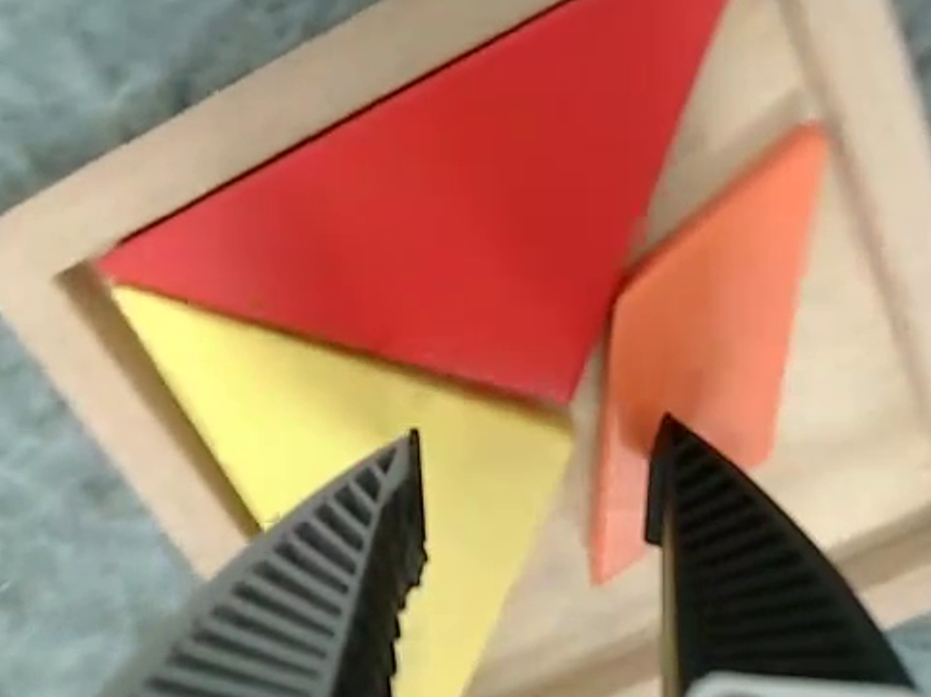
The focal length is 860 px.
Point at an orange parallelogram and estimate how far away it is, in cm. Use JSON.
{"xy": [717, 330], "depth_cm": 12.5}
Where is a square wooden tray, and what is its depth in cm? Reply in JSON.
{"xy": [916, 146], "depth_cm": 11.6}
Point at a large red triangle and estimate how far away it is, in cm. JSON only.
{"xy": [468, 205], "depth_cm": 11.6}
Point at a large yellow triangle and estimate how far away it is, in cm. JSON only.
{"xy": [474, 502], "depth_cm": 13.3}
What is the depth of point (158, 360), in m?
0.12
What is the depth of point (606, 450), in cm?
13.2
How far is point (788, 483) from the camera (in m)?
0.14
